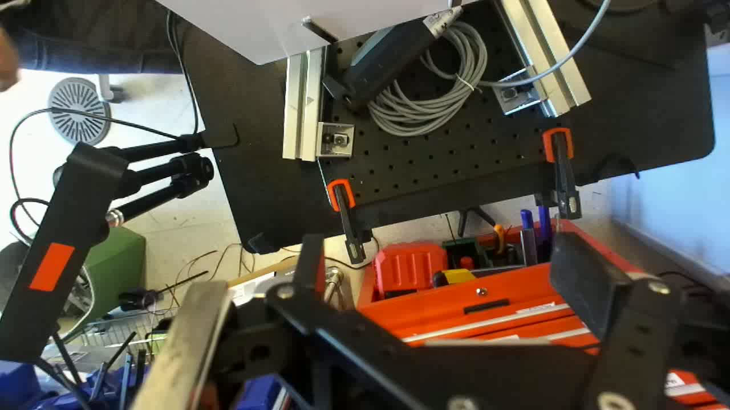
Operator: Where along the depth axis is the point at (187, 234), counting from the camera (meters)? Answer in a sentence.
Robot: Relative to the camera, the point at (187, 234) sits at a depth of 1.461 meters.
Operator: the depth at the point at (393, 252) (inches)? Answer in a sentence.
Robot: In this image, the depth of the point at (393, 252) is roughly 45.0 inches.
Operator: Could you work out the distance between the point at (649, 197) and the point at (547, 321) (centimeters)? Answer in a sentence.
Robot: The direct distance between the point at (649, 197) and the point at (547, 321) works out to 52.6 centimeters.
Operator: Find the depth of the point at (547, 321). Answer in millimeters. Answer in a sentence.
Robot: The point at (547, 321) lies at roughly 796 millimeters from the camera.
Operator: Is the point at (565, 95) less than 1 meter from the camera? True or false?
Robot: True
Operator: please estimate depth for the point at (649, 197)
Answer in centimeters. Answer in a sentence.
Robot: The depth of the point at (649, 197) is 107.0 centimeters.
